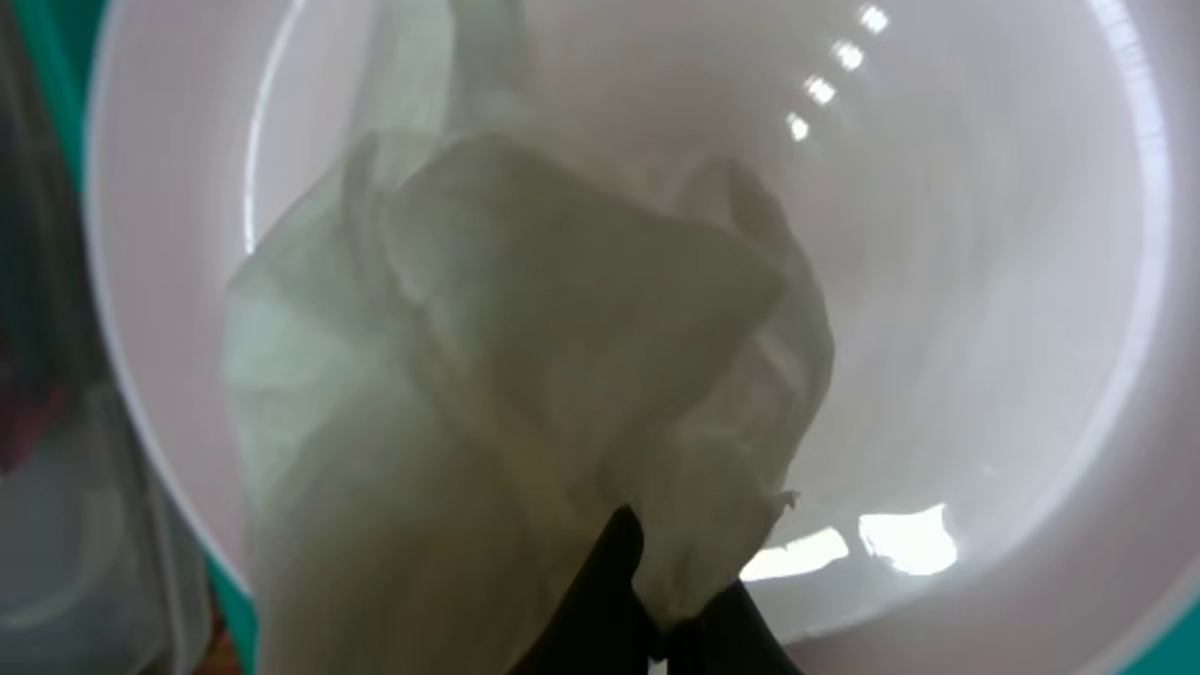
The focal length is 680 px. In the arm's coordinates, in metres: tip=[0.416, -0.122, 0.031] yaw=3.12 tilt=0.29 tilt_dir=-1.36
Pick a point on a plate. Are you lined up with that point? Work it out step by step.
Plate: pixel (1013, 98)
Going straight down, the gripper lands at: (664, 468)
Offset right in the picture ≈ 0.054 m
Offset up in the picture ≈ 0.063 m
Picture right, in the arm's axes = (cos(yaw), sin(yaw)) = (cos(3.12), sin(3.12)) = (-1.000, 0.022)
Picture up, in the arm's axes = (-sin(yaw), cos(yaw)) = (-0.022, -1.000)
Move = offset right × picture right + offset up × picture up = 0.054 × (-1.000, 0.022) + 0.063 × (-0.022, -1.000) = (-0.055, -0.062) m
Target = tip + move = (0.416, -0.122) + (-0.055, -0.062) = (0.361, -0.184) m
Length of the move = √((-0.055)² + (-0.062)²) = 0.083 m
Lined up (within 0.02 m)? 0.083 ≥ 0.02, so no
